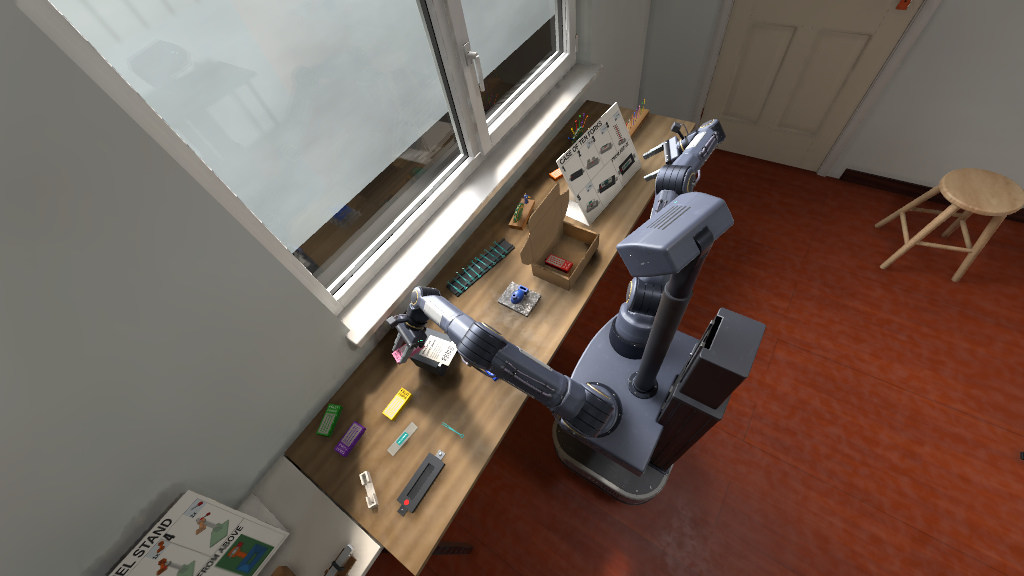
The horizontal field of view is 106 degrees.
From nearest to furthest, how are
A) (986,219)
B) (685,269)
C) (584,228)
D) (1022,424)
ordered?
(685,269) → (584,228) → (1022,424) → (986,219)

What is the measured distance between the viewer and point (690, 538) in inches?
61.92

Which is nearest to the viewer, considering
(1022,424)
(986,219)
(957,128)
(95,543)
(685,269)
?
(685,269)

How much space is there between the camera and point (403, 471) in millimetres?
1161

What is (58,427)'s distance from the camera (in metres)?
0.746

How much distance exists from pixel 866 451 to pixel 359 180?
3.535 m

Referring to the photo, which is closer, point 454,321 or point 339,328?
point 454,321

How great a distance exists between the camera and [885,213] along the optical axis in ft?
7.540

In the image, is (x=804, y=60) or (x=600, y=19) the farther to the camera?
(x=804, y=60)

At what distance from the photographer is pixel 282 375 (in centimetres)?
114.0

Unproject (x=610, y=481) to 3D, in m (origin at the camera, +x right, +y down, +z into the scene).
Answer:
(0.379, 0.744, 1.502)

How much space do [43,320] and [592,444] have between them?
1214 mm

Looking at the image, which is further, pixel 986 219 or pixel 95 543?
pixel 986 219

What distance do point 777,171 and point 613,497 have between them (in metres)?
2.340

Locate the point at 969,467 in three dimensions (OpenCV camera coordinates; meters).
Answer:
(1.844, 0.723, 1.574)

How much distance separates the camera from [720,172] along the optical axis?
8.749 ft

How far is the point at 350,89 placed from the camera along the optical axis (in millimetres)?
2838

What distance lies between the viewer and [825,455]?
166.6 cm

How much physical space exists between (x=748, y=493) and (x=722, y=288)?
103.1cm

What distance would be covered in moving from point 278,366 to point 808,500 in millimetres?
2034

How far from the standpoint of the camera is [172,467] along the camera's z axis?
3.177 ft

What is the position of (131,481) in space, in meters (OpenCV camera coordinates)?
(-0.876, 0.445, 0.899)

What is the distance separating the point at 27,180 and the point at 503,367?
0.854 metres
